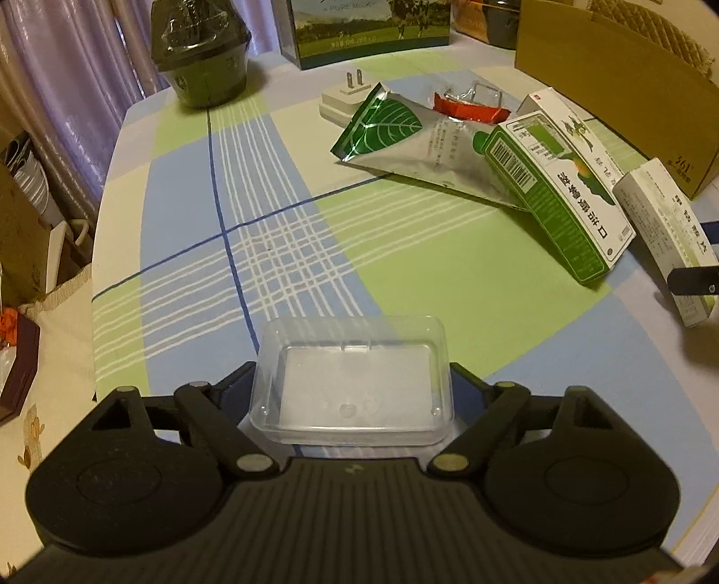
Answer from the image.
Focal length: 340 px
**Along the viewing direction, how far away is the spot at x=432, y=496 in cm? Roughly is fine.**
around 5 centimeters

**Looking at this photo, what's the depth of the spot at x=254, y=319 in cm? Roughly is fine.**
around 19 centimeters

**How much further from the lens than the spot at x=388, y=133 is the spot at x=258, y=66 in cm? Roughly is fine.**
around 21 centimeters

